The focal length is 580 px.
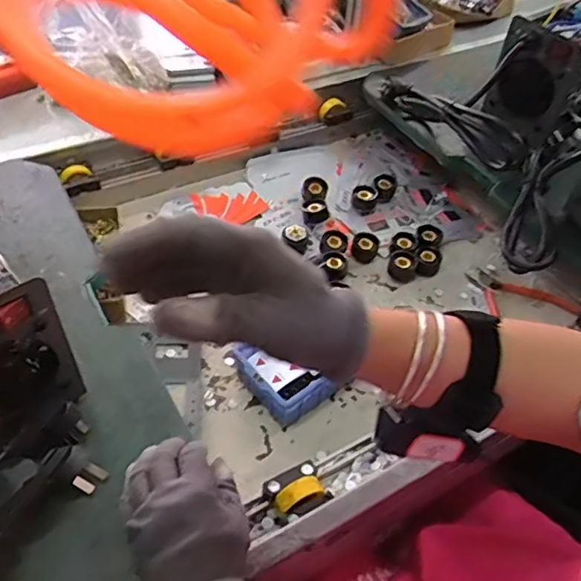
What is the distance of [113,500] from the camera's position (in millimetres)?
487

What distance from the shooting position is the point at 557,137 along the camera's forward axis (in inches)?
35.17

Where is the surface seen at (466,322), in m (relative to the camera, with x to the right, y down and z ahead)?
(0.107, 0.019, 0.354)

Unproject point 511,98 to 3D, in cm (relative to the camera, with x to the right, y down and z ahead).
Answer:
(34.0, -29.5, 89.8)

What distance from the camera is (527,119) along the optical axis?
92.6 cm

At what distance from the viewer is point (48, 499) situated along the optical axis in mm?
479

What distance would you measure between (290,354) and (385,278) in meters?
0.526

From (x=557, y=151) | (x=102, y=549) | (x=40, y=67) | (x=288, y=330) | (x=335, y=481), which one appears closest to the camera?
(x=40, y=67)

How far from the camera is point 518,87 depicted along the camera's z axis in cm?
86.8

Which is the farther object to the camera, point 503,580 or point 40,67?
point 503,580

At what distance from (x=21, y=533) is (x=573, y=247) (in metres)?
0.686

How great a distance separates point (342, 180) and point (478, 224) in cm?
22.4

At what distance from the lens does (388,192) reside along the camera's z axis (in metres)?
0.910

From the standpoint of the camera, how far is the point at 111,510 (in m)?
0.480

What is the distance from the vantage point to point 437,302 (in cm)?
80.1

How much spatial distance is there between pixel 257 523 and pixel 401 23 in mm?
910

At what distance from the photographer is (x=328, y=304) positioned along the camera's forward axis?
0.311 metres

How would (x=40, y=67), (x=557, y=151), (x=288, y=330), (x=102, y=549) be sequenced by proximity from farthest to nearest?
(x=557, y=151) > (x=102, y=549) > (x=288, y=330) > (x=40, y=67)

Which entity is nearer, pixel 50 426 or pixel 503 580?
pixel 50 426

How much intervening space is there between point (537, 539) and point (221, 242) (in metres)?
0.484

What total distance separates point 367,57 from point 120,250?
3.292 ft

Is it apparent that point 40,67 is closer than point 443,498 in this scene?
Yes

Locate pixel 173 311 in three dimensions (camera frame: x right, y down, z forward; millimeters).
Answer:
(-56, 10, 277)
